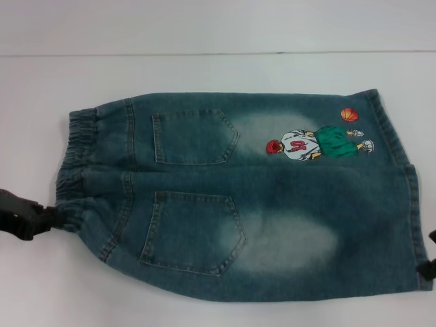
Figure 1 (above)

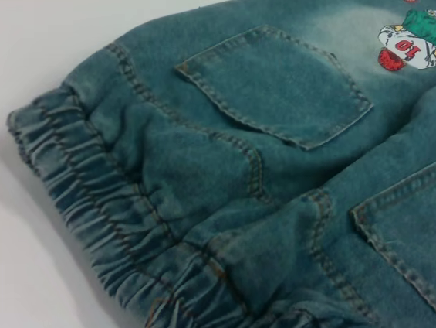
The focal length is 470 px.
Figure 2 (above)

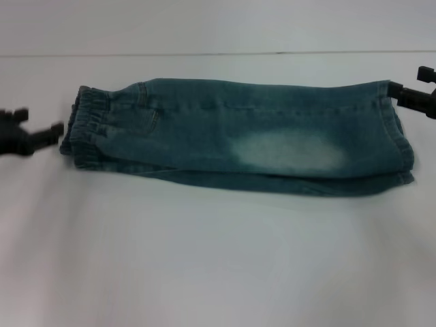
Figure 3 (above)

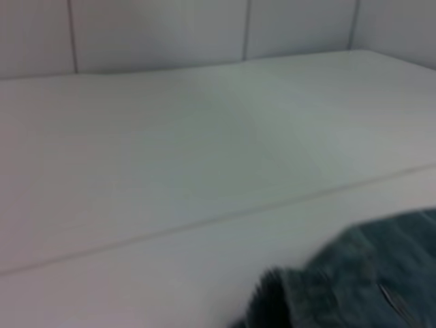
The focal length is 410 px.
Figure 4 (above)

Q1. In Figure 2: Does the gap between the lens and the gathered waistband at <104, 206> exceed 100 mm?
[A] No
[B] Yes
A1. [B]

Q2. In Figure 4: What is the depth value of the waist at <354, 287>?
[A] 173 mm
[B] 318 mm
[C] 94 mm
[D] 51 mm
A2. [B]

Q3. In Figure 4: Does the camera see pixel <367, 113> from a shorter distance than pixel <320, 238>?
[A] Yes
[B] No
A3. [B]

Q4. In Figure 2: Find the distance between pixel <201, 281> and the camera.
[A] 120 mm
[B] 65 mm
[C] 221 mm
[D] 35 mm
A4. [C]

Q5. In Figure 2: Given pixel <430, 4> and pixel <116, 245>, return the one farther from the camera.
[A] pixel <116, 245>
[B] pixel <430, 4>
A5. [B]

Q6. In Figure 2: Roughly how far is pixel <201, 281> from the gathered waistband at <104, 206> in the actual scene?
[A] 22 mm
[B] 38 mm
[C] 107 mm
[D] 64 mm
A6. [D]

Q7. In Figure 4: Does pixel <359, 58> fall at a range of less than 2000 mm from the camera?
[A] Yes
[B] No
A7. [A]

